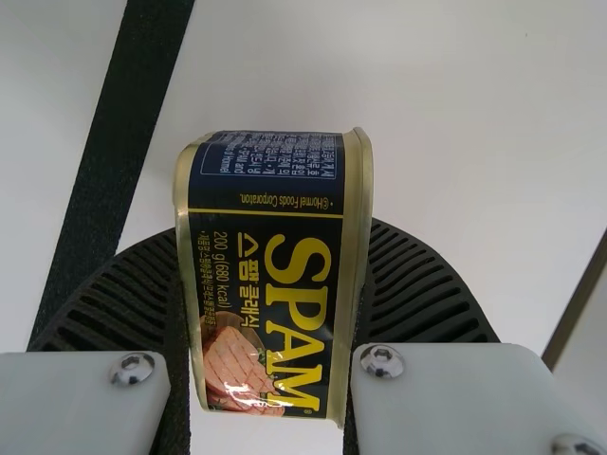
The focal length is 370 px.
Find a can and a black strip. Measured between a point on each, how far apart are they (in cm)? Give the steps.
Can: at (272, 204), depth ≈ 8.7 cm
Black strip: at (153, 27), depth ≈ 15.8 cm
Difference in the image plane ≈ 9.8 cm
Depth difference = 15.8 - 8.7 = 7.1 cm
Straight-line distance = √(difference in the image plane² + depth difference²) = √(9.8² + 7.1²) = 12.1 cm
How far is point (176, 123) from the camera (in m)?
0.170
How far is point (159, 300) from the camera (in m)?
0.087
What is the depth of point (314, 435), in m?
0.234
